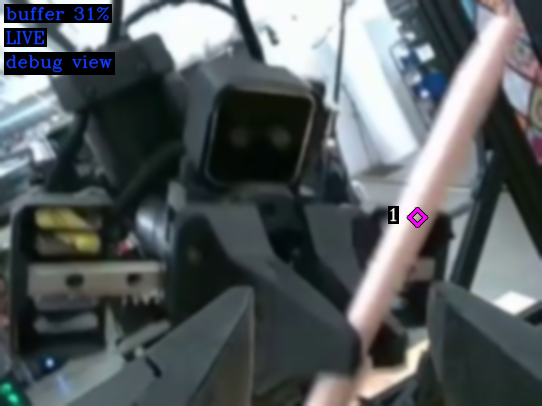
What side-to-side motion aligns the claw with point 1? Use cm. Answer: Right by 2.5 centimetres
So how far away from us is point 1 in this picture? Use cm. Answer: 14.7 centimetres
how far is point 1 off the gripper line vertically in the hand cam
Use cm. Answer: Up by 0.2 centimetres
